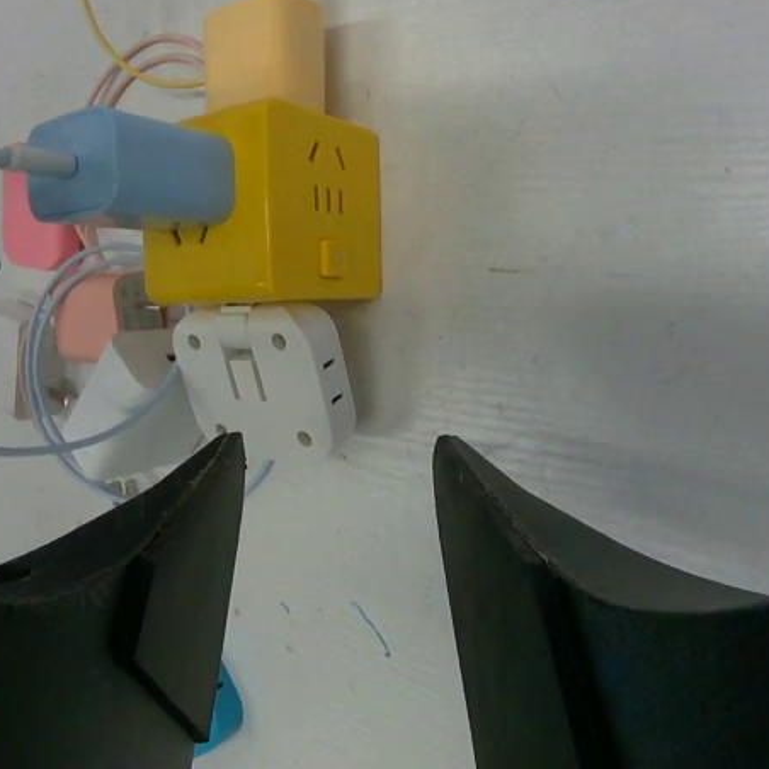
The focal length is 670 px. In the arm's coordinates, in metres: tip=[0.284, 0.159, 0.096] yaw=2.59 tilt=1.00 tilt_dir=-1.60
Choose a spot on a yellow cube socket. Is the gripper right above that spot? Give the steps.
Yellow cube socket: at (298, 240)
Spot straight below the gripper: (501, 413)
Error right in the picture ≈ -0.045 m
Error up in the picture ≈ 0.054 m
Picture right, in the arm's axes = (cos(yaw), sin(yaw)) = (cos(2.59), sin(2.59)) = (-0.852, 0.524)
Picture up, in the arm's axes = (-sin(yaw), cos(yaw)) = (-0.524, -0.852)
Move = error right * picture right + error up * picture up = -0.045 * (-0.852, 0.524) + 0.054 * (-0.524, -0.852) = (0.010, -0.070) m
Goal = tip + move = (0.284, 0.159) + (0.010, -0.070) = (0.294, 0.089) m
Length of the move = sqrt(0.010^2 + (-0.070)^2) = 0.071 m
Lined up (within 0.02 m)? 0.071 >= 0.02, so no
